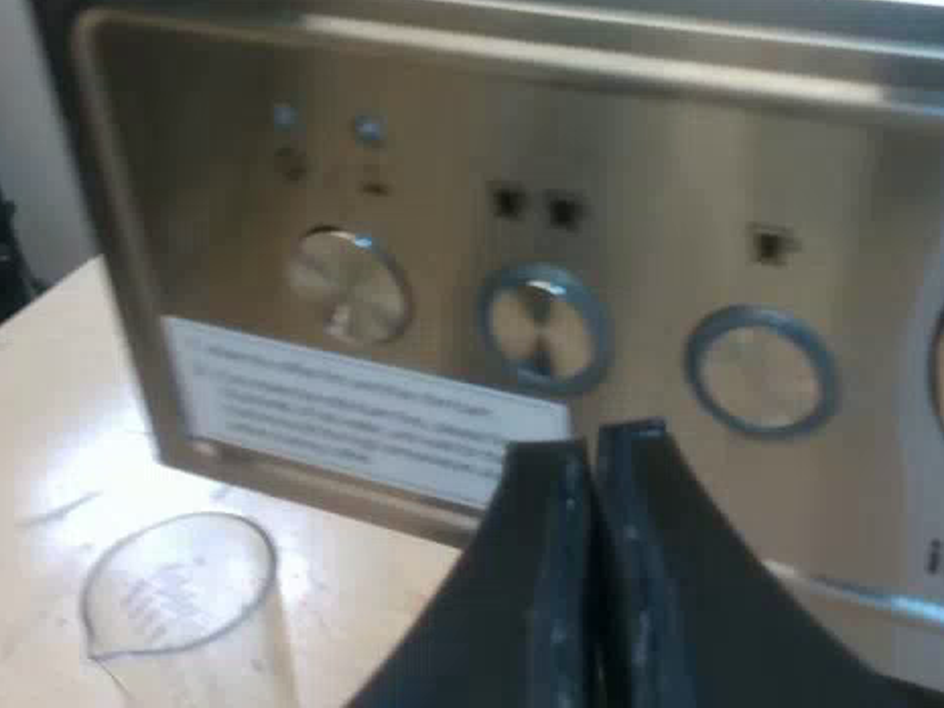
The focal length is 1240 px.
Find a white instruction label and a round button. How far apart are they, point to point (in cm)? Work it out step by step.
White instruction label: at (419, 433), depth ≈ 18.4 cm
Round button: at (344, 272), depth ≈ 17.3 cm
Offset in the image plane ≈ 2.6 cm
Depth offset = 18.4 − 17.3 = 1.1 cm
Straight-line distance = √(offset in the image plane² + depth offset²) = √(2.6² + 1.1²) = 2.8 cm
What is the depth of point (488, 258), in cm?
16.2
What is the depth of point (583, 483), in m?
0.104
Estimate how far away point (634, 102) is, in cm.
14.2
